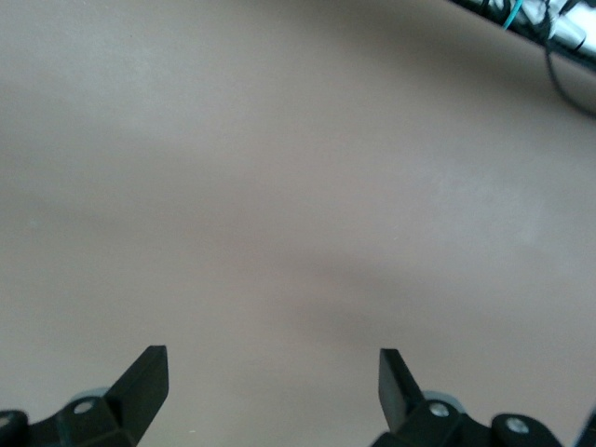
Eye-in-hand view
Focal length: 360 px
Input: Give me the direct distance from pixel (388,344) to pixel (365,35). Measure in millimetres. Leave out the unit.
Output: 495
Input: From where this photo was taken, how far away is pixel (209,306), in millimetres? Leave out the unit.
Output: 580
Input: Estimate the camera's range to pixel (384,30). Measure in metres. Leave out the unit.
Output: 0.528
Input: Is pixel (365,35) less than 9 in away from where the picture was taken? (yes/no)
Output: no
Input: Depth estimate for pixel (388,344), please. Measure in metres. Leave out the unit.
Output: 0.617
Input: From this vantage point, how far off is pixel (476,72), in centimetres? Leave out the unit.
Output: 54.9
